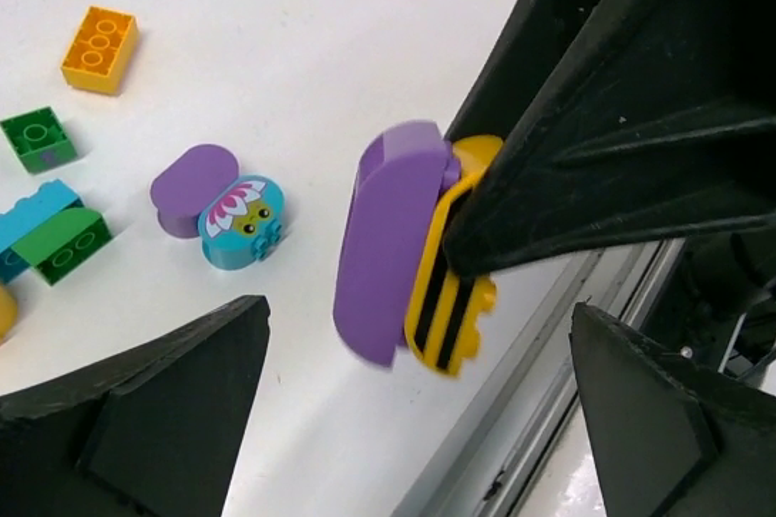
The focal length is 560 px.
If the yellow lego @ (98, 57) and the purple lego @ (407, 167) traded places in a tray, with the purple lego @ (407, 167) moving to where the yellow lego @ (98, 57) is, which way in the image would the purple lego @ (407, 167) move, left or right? left
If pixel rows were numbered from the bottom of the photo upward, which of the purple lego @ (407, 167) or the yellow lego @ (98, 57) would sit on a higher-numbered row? the yellow lego
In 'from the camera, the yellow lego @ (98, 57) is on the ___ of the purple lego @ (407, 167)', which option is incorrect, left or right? right
